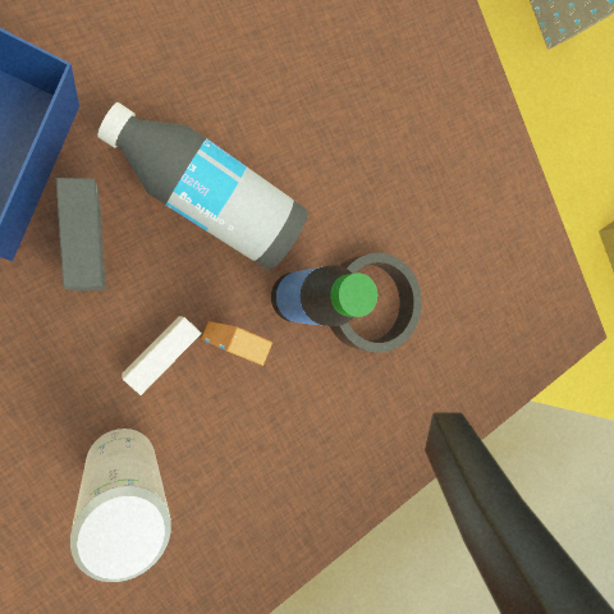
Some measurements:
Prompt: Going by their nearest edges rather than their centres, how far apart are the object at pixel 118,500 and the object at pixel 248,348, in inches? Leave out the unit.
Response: 3.6

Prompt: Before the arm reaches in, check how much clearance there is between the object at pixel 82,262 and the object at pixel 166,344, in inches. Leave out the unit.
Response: 2.2

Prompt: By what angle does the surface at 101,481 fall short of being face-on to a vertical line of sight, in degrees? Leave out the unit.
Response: 90

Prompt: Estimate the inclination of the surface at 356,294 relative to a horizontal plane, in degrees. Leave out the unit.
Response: 0

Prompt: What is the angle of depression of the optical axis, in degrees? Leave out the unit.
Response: 67

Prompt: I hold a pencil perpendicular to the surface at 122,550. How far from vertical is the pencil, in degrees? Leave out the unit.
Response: 0

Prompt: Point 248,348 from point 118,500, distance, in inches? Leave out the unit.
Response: 4.6

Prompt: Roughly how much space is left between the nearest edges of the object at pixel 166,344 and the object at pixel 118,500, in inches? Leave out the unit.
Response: 1.3

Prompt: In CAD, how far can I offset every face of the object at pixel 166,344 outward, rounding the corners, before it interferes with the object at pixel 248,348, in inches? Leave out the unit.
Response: 0.3

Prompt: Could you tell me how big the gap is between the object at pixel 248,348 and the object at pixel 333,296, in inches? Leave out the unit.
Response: 1.6

